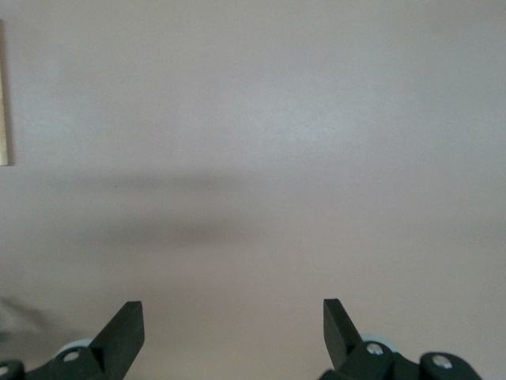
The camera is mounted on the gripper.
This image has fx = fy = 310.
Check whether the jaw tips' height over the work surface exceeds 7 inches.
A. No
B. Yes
B
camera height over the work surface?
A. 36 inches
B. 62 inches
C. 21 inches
C
